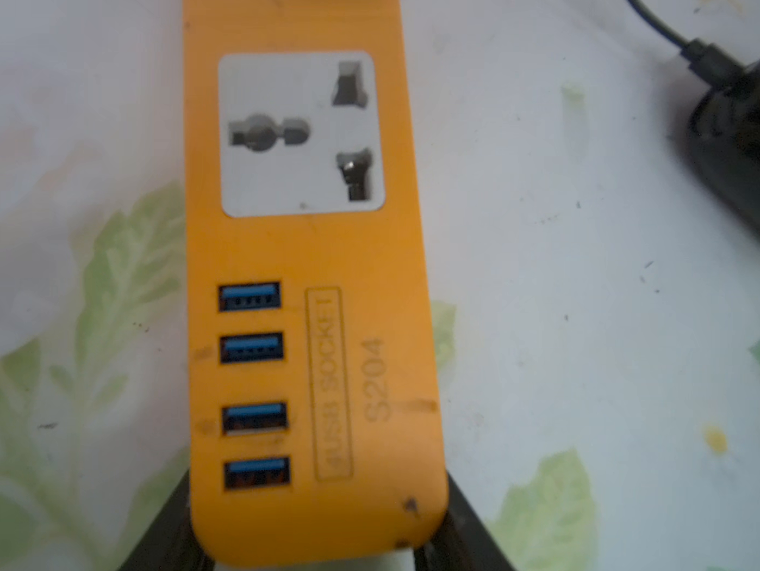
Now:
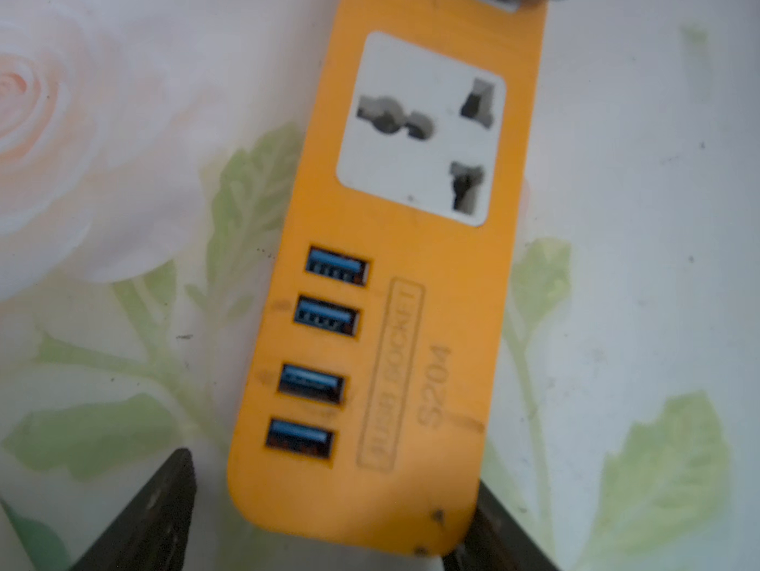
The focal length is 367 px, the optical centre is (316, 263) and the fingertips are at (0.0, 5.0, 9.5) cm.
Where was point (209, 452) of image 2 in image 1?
[74, 555]
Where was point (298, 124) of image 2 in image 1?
[177, 180]
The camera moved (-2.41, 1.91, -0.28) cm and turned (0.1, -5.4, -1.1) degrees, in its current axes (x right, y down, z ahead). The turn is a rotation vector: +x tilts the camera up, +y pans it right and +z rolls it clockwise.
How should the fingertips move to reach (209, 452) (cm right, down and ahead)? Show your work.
Match in image 1: (74, 555)
Lens distortion: small
Corrected for the turn = (74, 555) rotated by (-0.1, 5.4, 1.1) degrees = (115, 536)
Shift in x = 115 − 209 = -94 px
Pixels from centre = 115 − 316 = -201 px
Depth = (focal length × move right − pixels from centre × move ahead) ÷ shift = (367 × (-2.41) − (-201) × (-0.28)) ÷ (-94) = (-884.47 − 56.28) ÷ (-94) = -940.75 ÷ (-94) = 10.0 cm
Right of the camera ≈ -2.9 cm
Down from the camera ≈ 4.8 cm
Offset = (right, down, depth) − fingertips = (-2.9, 4.8, 10.0) − (0.0, 5.0, 9.5) = (-2.9, -0.2, 0.5) cm
Between the fingers? maybe
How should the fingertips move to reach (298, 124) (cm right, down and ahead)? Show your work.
Match in image 1: (177, 180)
Lens distortion: small
Corrected for the turn = (177, 180) rotated by (-0.1, 5.4, 1.1) degrees = (217, 181)
Shift in x = 217 − 298 = -81 px
Pixels from centre = 217 − 316 = -99 px
Depth = (focal length × move right − pixels from centre × move ahead) ÷ shift = (367 × (-2.41) − (-99) × (-0.28)) ÷ (-81) = (-884.47 − 27.72) ÷ (-81) = -912.19 ÷ (-81) = 11.3 cm
Right of the camera ≈ -0.6 cm
Down from the camera ≈ -4.0 cm
Offset = (right, down, depth) − fingertips = (-0.6, -4.0, 11.3) − (0.0, 5.0, 9.5) = (-0.6, -9.0, 1.8) cm
Between the fingers? no
